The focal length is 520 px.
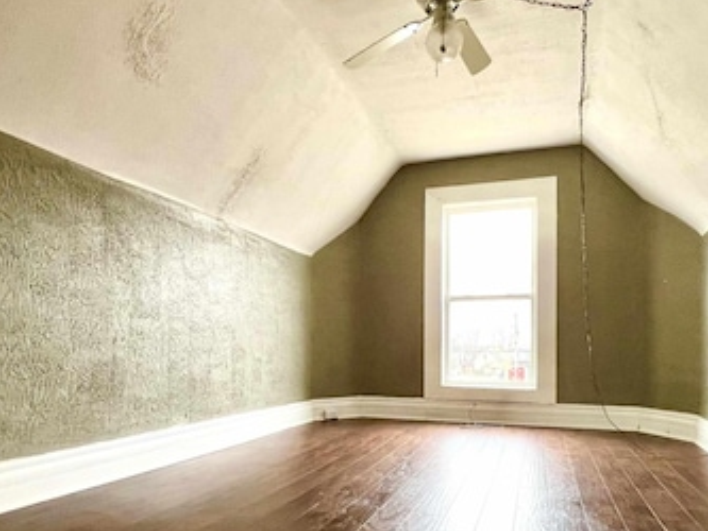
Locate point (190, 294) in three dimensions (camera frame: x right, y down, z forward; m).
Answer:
(-1.01, 0.20, 3.19)

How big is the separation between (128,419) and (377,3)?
238 centimetres

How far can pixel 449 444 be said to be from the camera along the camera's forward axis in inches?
135

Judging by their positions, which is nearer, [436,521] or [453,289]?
[436,521]

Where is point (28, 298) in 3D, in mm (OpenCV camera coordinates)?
(-1381, 155, 2169)

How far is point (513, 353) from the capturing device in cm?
455

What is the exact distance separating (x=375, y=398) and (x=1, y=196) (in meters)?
3.45

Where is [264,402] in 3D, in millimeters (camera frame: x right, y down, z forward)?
(-699, 1087, 3902)

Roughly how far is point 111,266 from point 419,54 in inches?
79.8

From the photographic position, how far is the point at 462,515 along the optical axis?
75.1 inches

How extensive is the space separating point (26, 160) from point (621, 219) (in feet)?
13.5

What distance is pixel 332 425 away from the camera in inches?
168

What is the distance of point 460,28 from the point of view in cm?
253

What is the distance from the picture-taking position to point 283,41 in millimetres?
2816

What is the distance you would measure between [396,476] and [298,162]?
219cm

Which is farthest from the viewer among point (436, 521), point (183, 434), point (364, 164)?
point (364, 164)

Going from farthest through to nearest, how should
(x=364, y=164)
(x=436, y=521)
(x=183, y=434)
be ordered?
(x=364, y=164) → (x=183, y=434) → (x=436, y=521)

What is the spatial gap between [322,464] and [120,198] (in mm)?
1783

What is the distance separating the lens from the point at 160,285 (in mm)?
2944

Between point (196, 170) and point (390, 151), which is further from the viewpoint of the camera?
point (390, 151)

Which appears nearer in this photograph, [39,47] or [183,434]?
[39,47]

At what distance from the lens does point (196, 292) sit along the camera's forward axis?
128 inches

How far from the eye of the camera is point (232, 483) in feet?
7.75
